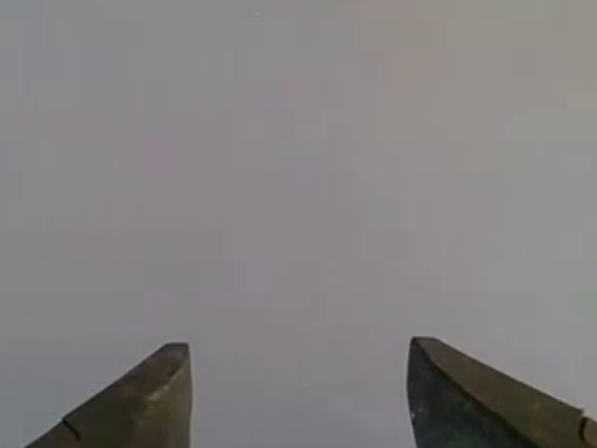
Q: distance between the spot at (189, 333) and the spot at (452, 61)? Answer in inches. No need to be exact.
5 in.
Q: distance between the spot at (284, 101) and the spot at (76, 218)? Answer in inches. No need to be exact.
3 in.
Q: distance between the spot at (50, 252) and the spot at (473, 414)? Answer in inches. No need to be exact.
5 in.
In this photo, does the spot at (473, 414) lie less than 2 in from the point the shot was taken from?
No.
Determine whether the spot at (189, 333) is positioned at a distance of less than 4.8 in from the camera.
No.
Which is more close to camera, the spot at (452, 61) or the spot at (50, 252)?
The spot at (50, 252).
